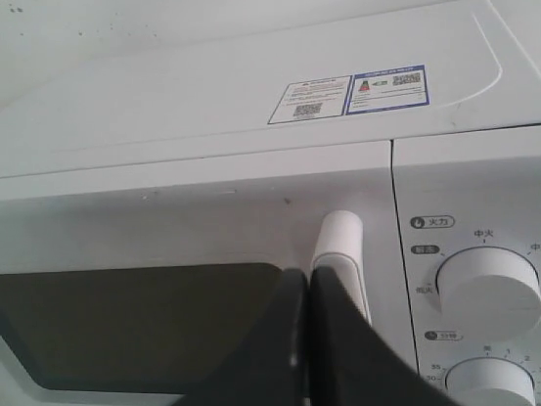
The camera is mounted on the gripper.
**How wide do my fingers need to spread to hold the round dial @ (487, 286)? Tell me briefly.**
From the image, the width of the round dial @ (487, 286) is estimated at 0.044 metres.

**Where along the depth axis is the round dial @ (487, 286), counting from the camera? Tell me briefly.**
The camera sees the round dial @ (487, 286) at a depth of 0.224 metres.

